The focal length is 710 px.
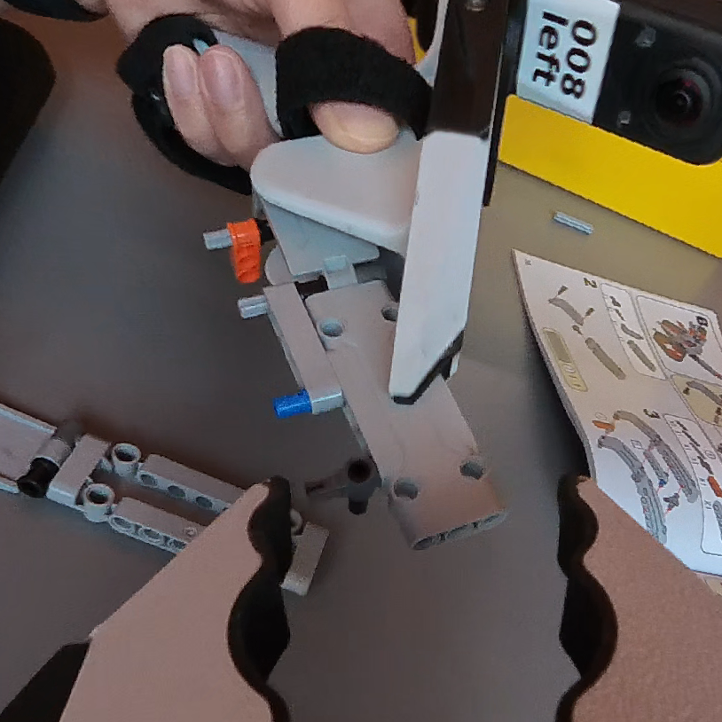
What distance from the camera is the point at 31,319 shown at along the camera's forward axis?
24.4 centimetres

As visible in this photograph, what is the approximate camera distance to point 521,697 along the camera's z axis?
0.191 meters

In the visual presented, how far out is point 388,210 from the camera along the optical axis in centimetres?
19.0

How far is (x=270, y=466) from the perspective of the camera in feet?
0.752

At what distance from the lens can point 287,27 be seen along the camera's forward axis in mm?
215

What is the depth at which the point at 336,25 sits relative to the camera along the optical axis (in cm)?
20.9

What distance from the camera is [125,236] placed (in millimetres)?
287
